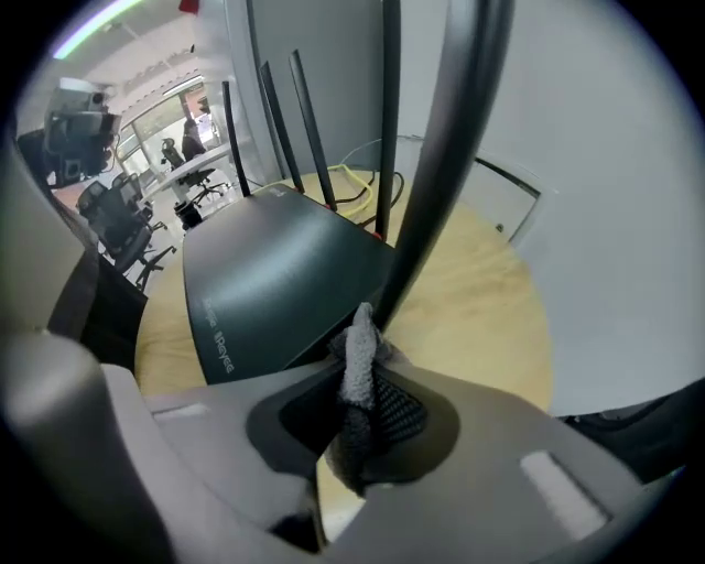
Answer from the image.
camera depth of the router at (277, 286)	12.1 centimeters
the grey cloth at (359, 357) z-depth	9.8 centimeters
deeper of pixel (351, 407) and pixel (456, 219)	Pixel (456, 219)
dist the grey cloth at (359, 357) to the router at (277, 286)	7.9 centimeters
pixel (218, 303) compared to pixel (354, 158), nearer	Pixel (218, 303)
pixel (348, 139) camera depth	44.7 centimeters
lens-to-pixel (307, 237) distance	15.3 centimeters
